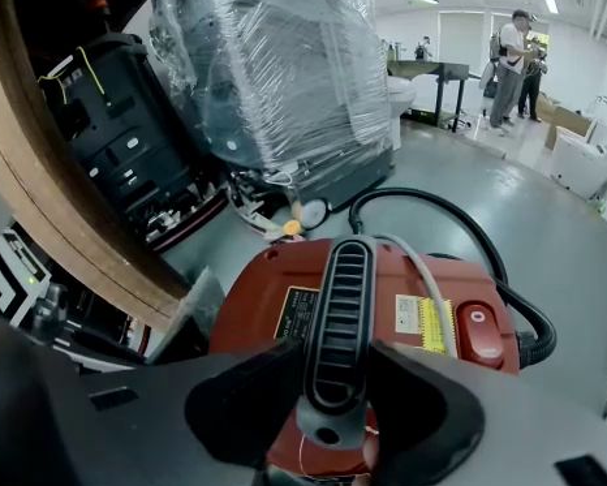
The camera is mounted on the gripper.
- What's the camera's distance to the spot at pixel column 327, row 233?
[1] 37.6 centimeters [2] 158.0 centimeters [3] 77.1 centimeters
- [3] 77.1 centimeters
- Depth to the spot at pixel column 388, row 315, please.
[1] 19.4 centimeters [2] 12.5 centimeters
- [2] 12.5 centimeters
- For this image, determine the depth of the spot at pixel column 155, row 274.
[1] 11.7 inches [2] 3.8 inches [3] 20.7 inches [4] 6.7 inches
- [3] 20.7 inches
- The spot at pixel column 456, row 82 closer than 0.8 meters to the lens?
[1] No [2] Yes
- [1] No
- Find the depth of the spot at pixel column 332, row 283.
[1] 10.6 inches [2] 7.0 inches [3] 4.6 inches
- [3] 4.6 inches
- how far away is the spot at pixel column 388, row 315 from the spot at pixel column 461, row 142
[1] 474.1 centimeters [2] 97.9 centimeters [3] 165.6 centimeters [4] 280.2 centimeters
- [3] 165.6 centimeters
